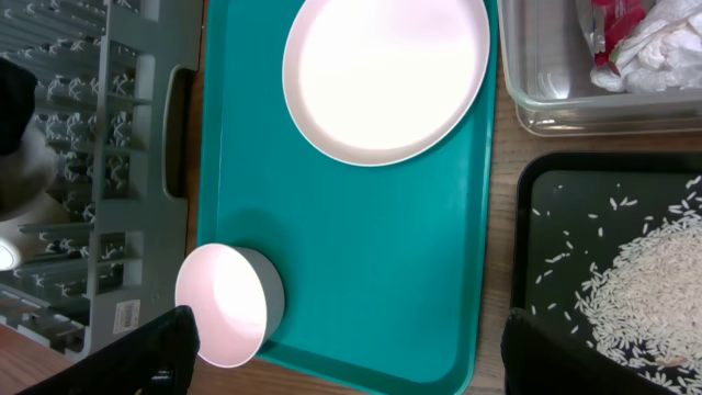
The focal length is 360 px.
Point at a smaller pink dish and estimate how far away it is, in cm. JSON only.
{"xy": [225, 305], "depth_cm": 38.8}
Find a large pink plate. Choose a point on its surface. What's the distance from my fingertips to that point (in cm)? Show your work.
Where the fingertips would meet: at (347, 326), depth ~ 9.5 cm
Large pink plate: at (385, 76), depth ~ 31.6 cm
Ahead = object depth - fingertip depth = 31.6 - 9.5 = 22.1 cm
Right of the fingertips ~ 3.4 cm
Down from the fingertips ~ -14.1 cm
Total distance = sqrt(ahead**2 + right**2 + down**2) = sqrt(22.1**2 + 3.4**2 + (-14.1)**2) = 26.4 cm
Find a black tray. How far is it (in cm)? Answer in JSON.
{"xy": [529, 219], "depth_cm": 27.1}
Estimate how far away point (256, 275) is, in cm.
33.2
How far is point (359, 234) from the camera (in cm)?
33.3
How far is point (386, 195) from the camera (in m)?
0.32
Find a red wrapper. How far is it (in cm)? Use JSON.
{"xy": [611, 20], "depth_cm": 19.9}
